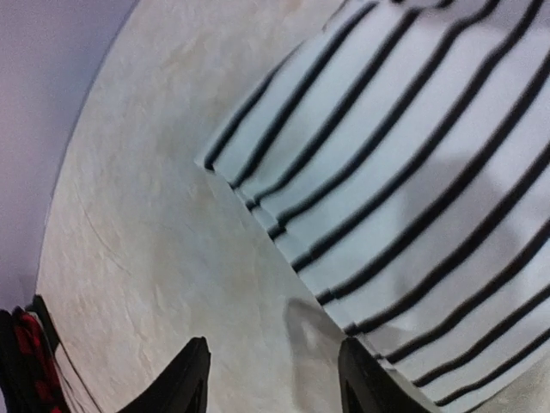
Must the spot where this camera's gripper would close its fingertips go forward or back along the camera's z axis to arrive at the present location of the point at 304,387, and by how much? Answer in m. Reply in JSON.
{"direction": "forward", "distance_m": 0.050}

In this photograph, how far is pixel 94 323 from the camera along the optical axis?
0.24 metres

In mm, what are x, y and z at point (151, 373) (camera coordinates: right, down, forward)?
(-99, 140, 198)

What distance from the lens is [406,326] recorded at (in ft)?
0.32

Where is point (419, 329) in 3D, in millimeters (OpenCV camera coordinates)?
(56, 48, 95)

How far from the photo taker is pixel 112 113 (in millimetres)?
230

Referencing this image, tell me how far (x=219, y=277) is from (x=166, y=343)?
78mm

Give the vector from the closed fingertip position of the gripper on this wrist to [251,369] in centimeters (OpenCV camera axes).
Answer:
(-1.3, 4.9, 6.5)

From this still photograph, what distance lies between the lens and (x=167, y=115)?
0.20 m

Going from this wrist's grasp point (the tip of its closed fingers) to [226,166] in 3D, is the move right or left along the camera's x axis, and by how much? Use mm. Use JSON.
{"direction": "left", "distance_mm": 22}

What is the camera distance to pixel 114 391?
0.739 ft

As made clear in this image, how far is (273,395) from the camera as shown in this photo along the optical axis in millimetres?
151

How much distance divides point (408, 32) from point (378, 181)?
0.06 meters

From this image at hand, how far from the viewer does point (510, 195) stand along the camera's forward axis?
3.23 inches

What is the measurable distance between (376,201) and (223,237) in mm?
94

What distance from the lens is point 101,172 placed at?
23.1 cm

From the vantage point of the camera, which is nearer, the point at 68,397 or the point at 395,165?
the point at 395,165

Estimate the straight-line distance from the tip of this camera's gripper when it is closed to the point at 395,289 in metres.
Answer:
0.05

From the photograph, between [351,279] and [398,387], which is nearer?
[398,387]

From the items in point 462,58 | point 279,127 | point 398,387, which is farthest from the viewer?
point 279,127

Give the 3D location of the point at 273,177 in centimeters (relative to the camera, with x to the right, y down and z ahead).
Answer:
(0.0, -1.1, 13.1)

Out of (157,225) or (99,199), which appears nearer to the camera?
(157,225)

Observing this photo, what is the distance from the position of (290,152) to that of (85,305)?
0.26 metres

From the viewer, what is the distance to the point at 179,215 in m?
0.18

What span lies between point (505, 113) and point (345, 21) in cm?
7.5

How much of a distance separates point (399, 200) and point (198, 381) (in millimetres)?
95

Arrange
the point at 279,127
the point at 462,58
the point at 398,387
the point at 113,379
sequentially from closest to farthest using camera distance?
the point at 398,387, the point at 462,58, the point at 279,127, the point at 113,379
